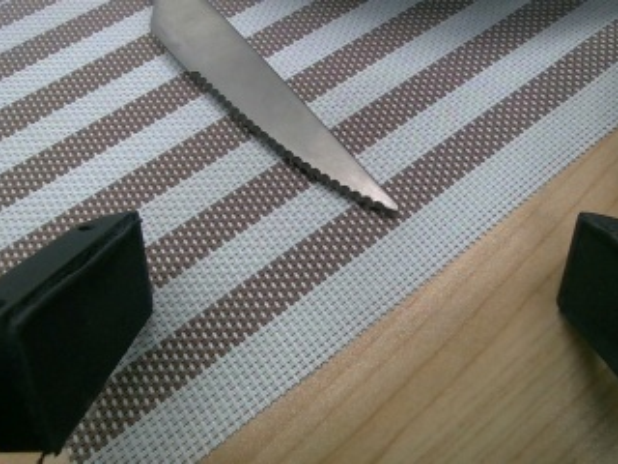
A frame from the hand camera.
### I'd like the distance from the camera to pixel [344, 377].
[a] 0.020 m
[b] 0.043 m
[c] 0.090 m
c

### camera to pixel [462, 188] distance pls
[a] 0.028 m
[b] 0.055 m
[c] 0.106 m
c

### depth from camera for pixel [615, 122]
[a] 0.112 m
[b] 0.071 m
a

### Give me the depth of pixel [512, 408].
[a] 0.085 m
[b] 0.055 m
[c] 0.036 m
a

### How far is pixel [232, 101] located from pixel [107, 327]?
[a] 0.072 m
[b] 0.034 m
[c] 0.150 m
a

